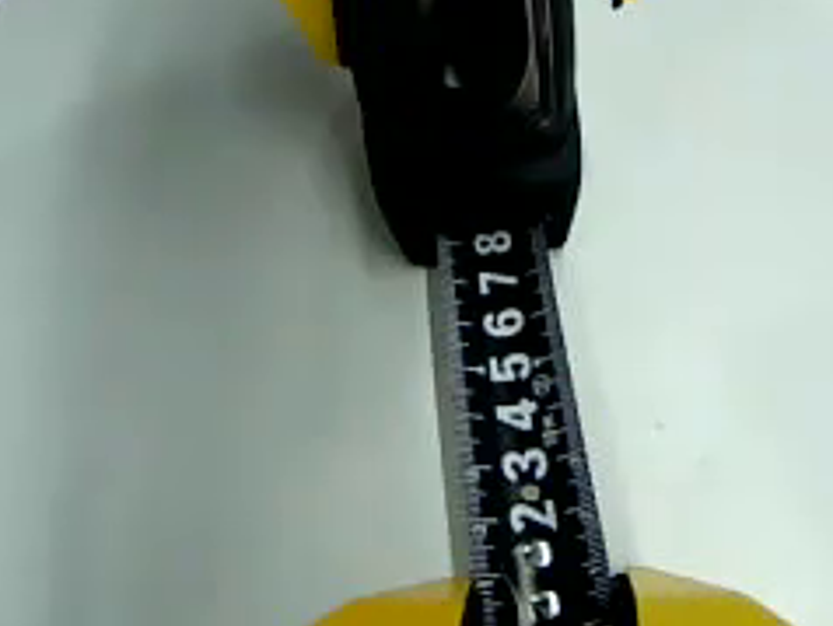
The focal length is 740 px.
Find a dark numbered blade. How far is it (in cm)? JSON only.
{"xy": [540, 571], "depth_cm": 11.4}
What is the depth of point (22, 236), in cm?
18.1
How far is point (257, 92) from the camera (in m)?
0.208
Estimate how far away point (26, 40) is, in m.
0.240
